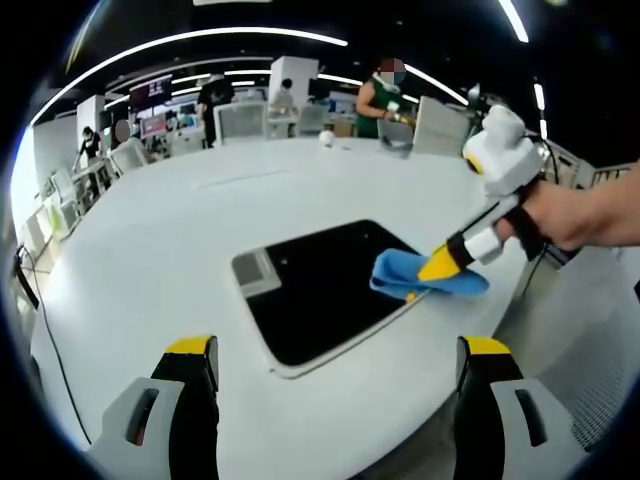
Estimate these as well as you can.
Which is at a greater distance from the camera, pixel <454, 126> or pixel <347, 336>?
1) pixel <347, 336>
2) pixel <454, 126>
2
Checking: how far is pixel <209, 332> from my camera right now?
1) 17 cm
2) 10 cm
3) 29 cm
1
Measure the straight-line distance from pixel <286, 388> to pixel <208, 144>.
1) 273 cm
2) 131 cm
1
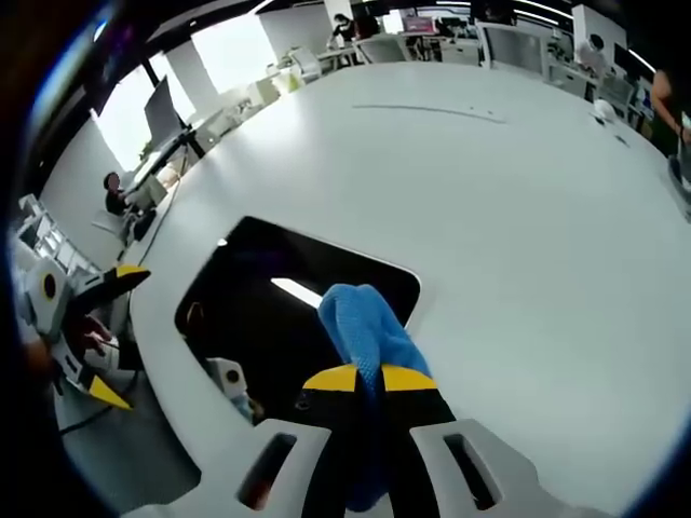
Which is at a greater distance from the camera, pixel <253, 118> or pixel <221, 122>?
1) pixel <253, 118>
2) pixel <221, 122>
2
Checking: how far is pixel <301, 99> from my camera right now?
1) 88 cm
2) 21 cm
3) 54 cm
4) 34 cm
3
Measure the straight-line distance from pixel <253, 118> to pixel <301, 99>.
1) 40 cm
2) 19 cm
2
